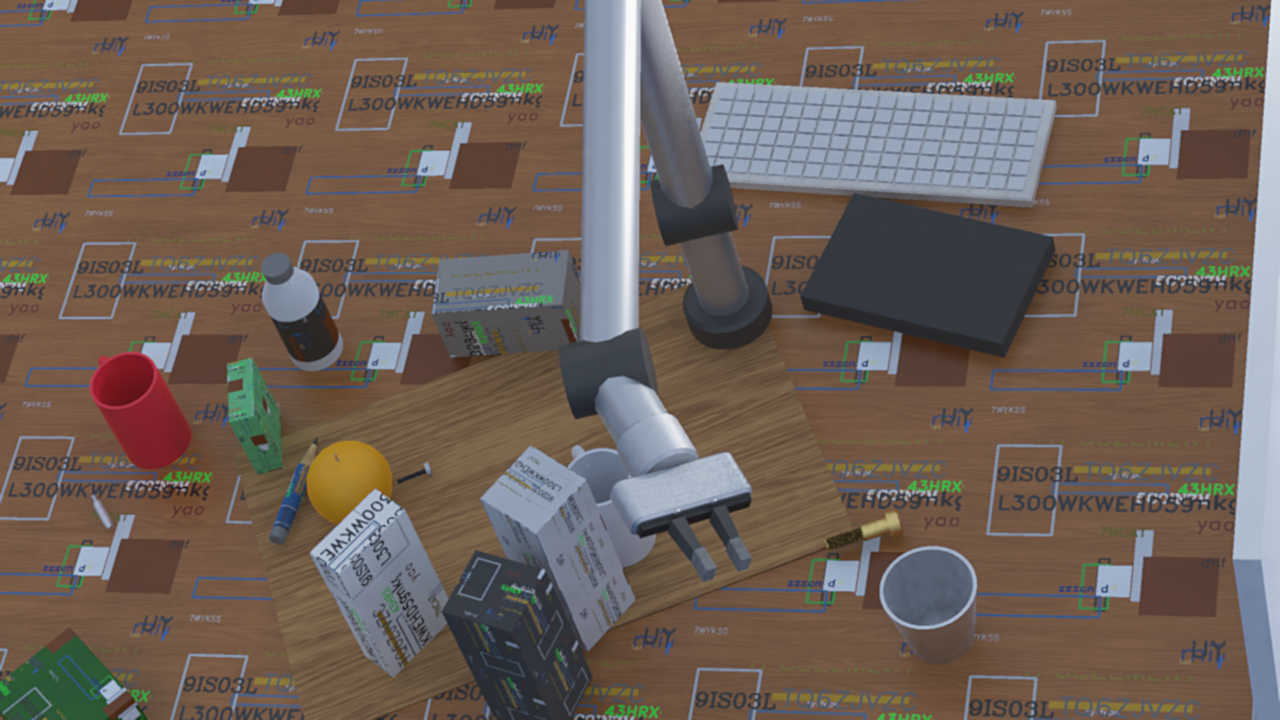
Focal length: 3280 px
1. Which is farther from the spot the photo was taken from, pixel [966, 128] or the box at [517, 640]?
pixel [966, 128]
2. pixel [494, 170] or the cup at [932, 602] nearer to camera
cup at [932, 602]
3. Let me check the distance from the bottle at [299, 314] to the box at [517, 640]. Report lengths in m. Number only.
0.53
